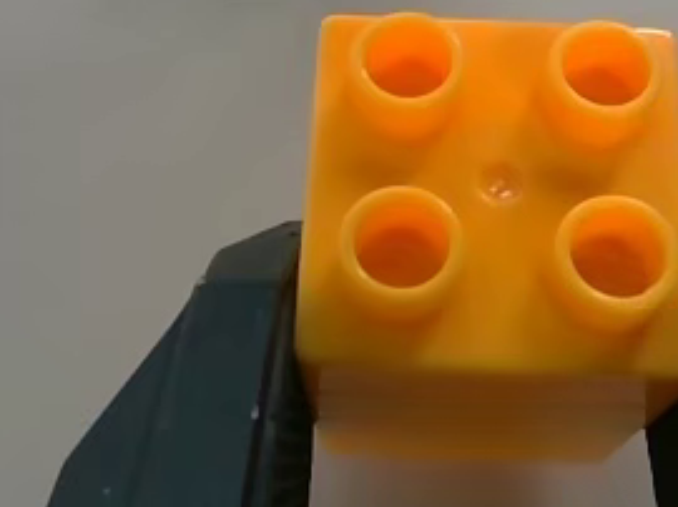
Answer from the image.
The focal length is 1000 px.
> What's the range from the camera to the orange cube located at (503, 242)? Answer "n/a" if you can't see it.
80 millimeters
